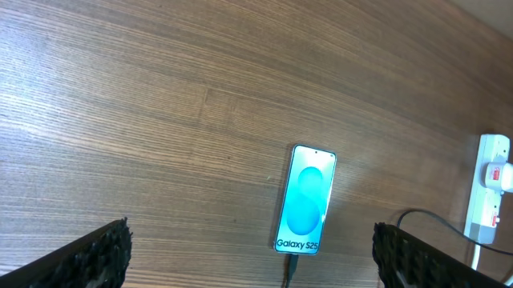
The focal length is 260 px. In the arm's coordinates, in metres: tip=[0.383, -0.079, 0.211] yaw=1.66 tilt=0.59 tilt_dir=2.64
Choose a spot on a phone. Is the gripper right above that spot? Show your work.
Phone: at (313, 161)
Going straight down, the gripper lands at: (189, 176)
Error right in the picture ~ 0.165 m
Error up in the picture ~ 0.018 m
Picture right, in the arm's axes = (cos(yaw), sin(yaw)) = (cos(1.66), sin(1.66)) = (-0.089, 0.996)
Picture up, in the arm's axes = (-sin(yaw), cos(yaw)) = (-0.996, -0.089)
Move = error right * picture right + error up * picture up = 0.165 * (-0.089, 0.996) + 0.018 * (-0.996, -0.089) = (-0.033, 0.163) m
New position = tip + move = (0.383, -0.079) + (-0.033, 0.163) = (0.350, 0.084) m
Length of the move = sqrt((-0.033)**2 + 0.163**2) = 0.166 m
Lined up (within 0.02 m)? 0.166 >= 0.02, so no
